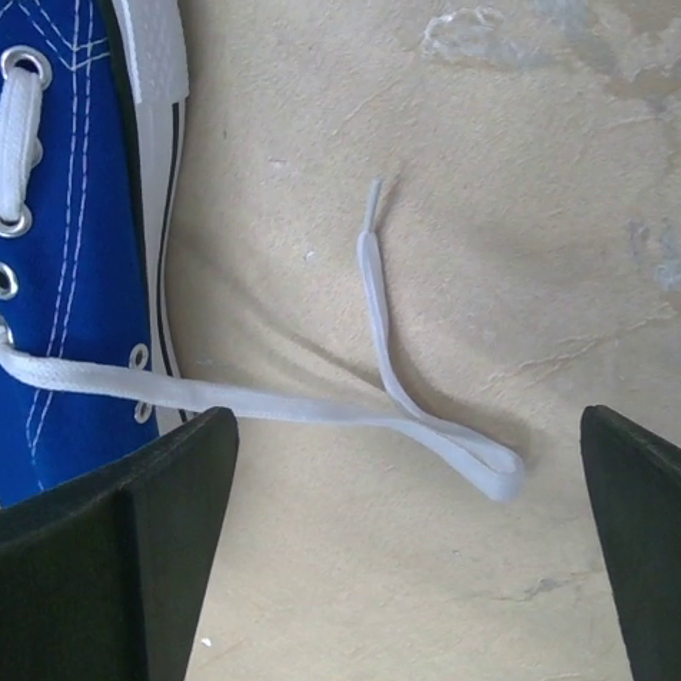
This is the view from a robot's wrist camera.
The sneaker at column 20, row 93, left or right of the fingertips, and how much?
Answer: Taken left-right from the claw, the sneaker at column 20, row 93 is located 3.4 inches left.
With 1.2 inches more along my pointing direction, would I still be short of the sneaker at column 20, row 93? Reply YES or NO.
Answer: YES
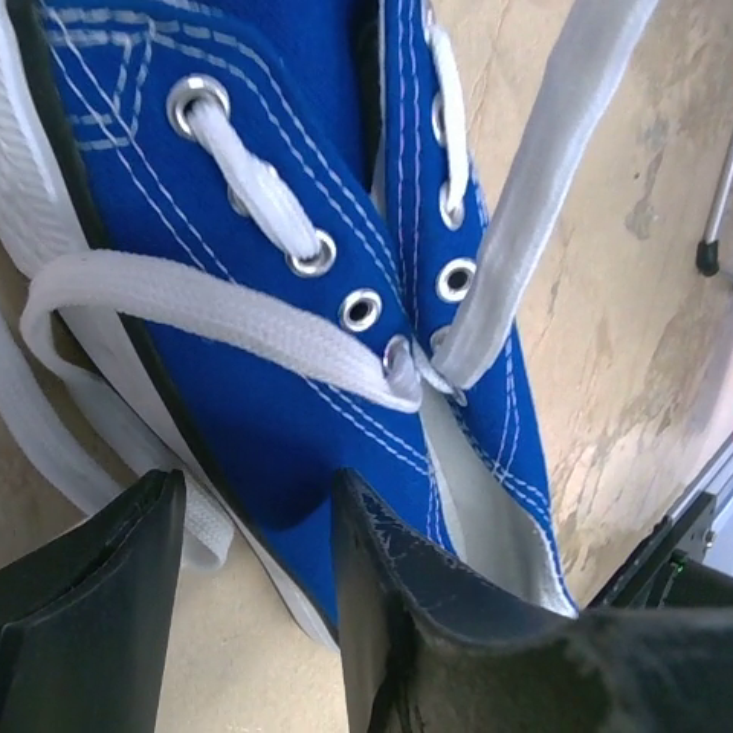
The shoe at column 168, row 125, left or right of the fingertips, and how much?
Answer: Taken left-right from the claw, the shoe at column 168, row 125 is located 0.4 inches left.
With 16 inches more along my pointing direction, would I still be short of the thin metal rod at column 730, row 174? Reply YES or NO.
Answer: NO
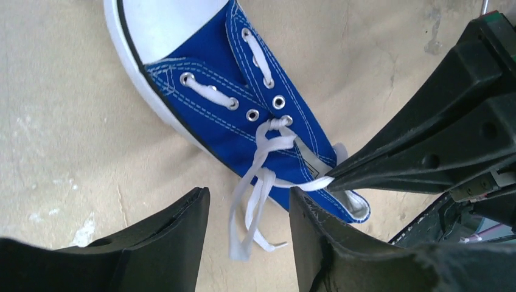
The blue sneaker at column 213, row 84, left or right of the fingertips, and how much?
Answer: Taken left-right from the claw, the blue sneaker at column 213, row 84 is located 0.9 inches left.
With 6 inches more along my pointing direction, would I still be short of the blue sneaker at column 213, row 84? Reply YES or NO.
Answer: NO
